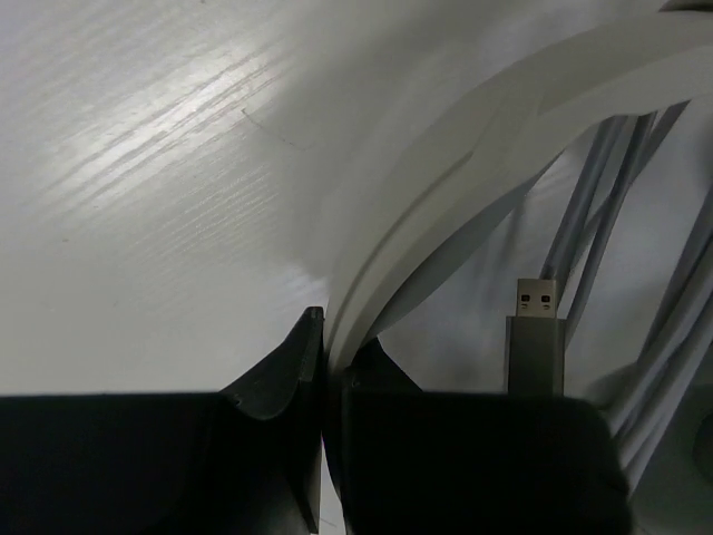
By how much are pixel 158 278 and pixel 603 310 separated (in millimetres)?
175

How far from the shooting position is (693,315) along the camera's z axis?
94 millimetres

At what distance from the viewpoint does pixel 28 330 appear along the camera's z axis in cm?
16.2

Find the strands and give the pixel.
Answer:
(605, 226)

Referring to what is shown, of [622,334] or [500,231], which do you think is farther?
[622,334]

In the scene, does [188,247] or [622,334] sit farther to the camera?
[622,334]

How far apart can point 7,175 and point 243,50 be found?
0.084 m

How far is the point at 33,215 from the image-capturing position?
14.1 centimetres

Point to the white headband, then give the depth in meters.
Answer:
[445, 201], 0.082 meters

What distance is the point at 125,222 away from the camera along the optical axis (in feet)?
0.473

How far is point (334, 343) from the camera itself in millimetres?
100

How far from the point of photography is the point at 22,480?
0.030 m

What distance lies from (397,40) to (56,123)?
10.2 centimetres

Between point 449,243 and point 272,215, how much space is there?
0.076m

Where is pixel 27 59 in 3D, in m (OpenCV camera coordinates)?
(-0.090, -0.058, 0.119)

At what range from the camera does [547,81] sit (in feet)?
0.268

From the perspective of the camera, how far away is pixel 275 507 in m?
0.062

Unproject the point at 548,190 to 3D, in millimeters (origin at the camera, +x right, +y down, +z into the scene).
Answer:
(66, -28, 151)

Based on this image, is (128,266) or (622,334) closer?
(128,266)
